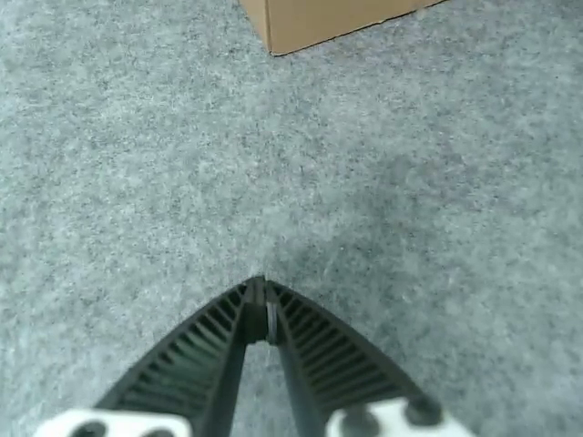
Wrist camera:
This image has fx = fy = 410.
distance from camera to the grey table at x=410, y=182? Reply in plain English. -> From the viewpoint of this photo, the grey table at x=410, y=182 is 7.6 inches away.
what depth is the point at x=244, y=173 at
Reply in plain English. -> From where the picture was taken, the point at x=244, y=173 is about 7.7 inches away.
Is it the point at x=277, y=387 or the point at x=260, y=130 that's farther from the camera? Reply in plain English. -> Of the point at x=277, y=387 and the point at x=260, y=130, the more distant from the viewpoint is the point at x=260, y=130.
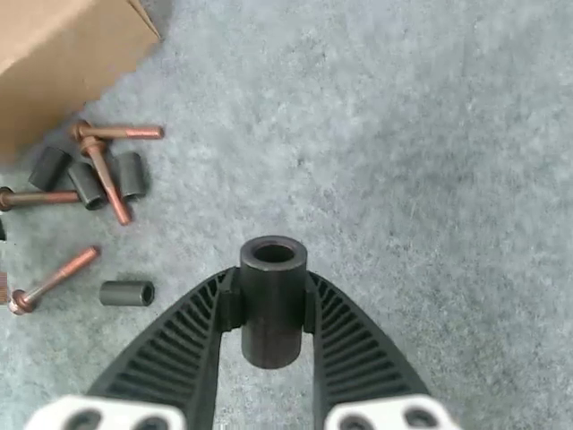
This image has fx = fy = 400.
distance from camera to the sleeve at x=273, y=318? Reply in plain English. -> From the viewpoint of this photo, the sleeve at x=273, y=318 is 4.8 inches away.
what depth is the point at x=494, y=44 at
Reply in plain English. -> From where the picture was taken, the point at x=494, y=44 is about 11.1 inches away.
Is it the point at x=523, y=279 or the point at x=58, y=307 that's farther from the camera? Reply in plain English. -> Of the point at x=523, y=279 and the point at x=58, y=307, the more distant from the viewpoint is the point at x=58, y=307.
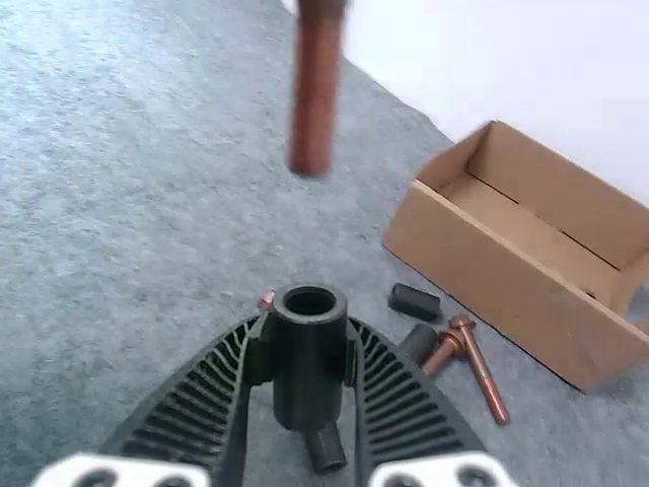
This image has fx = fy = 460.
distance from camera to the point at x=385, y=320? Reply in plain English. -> From the viewpoint of this photo, the point at x=385, y=320 is 12.8 inches away.
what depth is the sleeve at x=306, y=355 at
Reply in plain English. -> From where the picture was taken, the sleeve at x=306, y=355 is about 4.6 inches away.
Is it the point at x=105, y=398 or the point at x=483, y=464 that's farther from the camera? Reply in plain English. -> Of the point at x=105, y=398 and the point at x=483, y=464, the more distant from the viewpoint is the point at x=105, y=398.
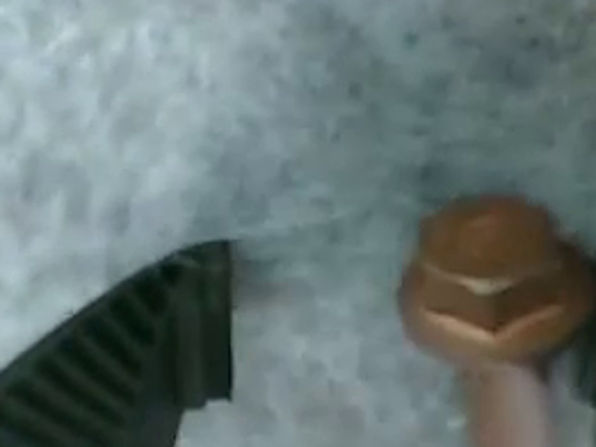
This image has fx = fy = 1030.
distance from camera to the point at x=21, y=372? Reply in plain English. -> From the viewpoint of this photo, the point at x=21, y=372 is 4.1 inches away.
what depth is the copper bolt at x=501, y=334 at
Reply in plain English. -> From where the picture was taken, the copper bolt at x=501, y=334 is about 4.3 inches away.
